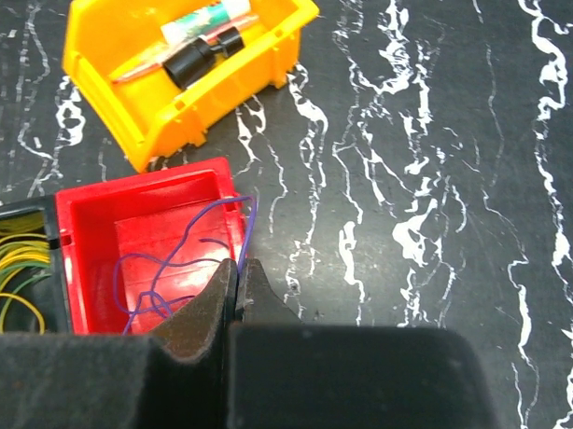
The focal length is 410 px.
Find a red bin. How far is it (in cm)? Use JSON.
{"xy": [75, 255], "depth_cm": 26.7}
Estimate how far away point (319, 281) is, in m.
0.339
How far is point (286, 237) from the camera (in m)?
0.346
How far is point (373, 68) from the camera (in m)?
0.365
